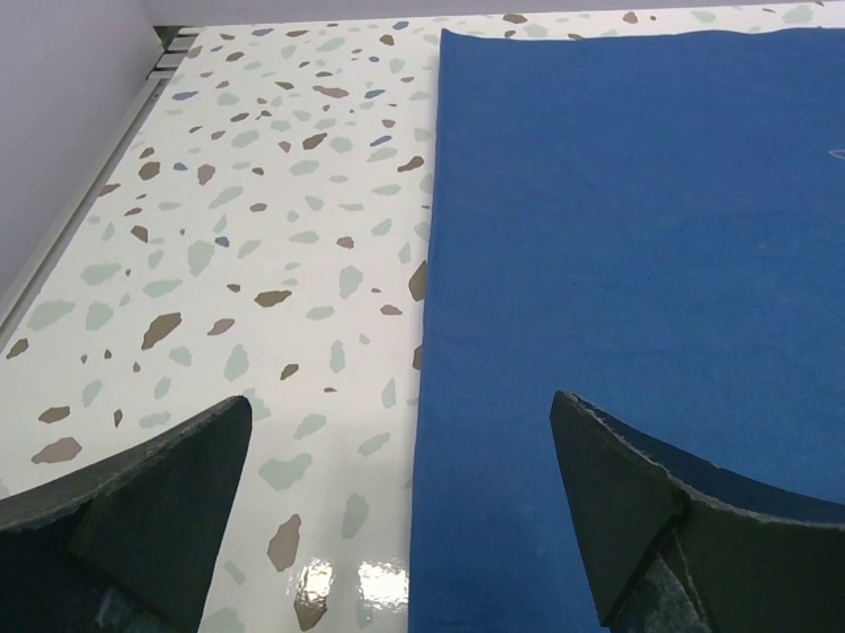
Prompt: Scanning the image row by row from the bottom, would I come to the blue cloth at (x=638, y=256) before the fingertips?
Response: No.

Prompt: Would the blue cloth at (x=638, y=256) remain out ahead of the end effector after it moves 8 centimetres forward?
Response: yes

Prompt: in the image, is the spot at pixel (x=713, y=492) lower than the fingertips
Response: Yes.

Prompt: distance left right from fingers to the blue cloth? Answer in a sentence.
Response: The lateral shift required before the jaws line up with the blue cloth is 11.6 centimetres right.

